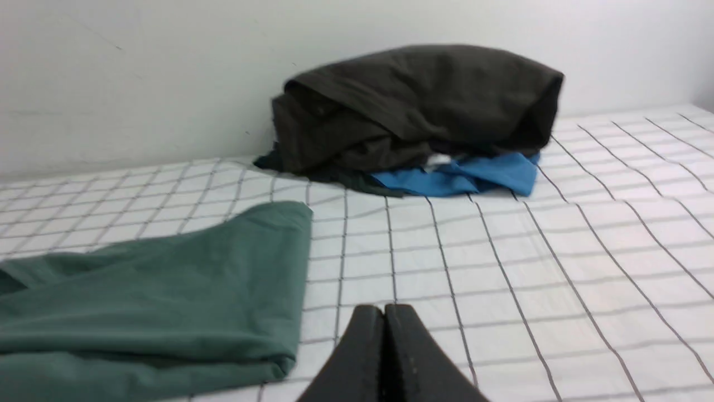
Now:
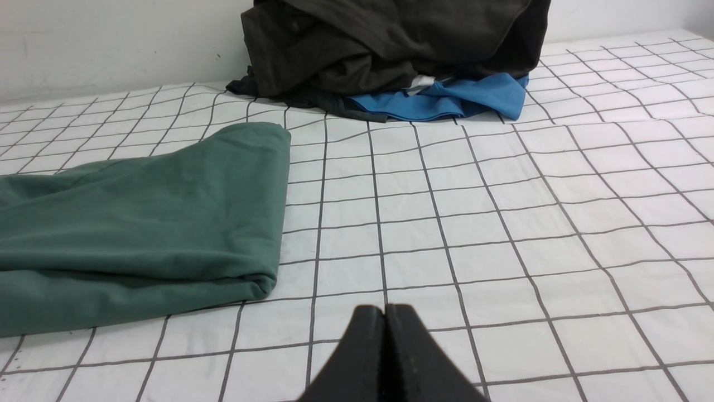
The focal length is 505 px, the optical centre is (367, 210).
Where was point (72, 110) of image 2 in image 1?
[106, 184]
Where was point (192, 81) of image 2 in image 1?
[221, 155]
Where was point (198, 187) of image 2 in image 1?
[225, 266]
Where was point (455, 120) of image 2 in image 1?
[469, 196]
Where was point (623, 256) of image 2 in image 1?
[633, 337]
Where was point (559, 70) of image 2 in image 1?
[571, 146]
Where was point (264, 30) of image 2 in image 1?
[291, 113]
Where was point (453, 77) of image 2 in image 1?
[467, 154]
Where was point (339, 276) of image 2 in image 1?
hidden
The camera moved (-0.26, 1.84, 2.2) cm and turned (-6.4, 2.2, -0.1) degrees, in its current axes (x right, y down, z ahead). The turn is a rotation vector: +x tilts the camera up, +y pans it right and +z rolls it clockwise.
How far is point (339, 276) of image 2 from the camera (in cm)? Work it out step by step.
Match in image 1: hidden, so can't triangulate
Depth by eye ≈ 36.2 cm
